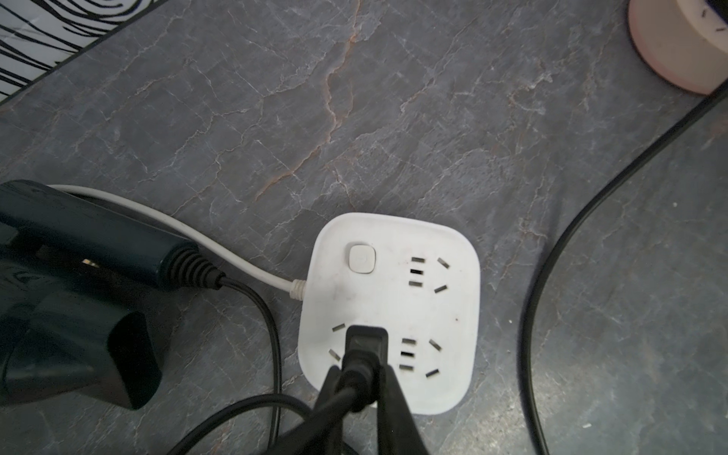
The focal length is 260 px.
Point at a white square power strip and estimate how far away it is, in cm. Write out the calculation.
Location: (394, 299)
Opposite edges: (302, 297), (478, 327)
Size in pixels = √((478 - 302)² + (327 - 297)²) = 179 px
Physical size ≈ 9.8 cm
Depth = focal length · physical size / size in pixels = 260 · 9.8 / 179 = 14.2 cm
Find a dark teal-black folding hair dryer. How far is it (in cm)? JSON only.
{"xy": [79, 276], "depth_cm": 14.9}
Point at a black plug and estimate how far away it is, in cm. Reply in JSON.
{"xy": [367, 341], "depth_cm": 10.4}
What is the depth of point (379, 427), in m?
0.087
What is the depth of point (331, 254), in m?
0.146
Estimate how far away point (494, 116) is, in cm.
18.6
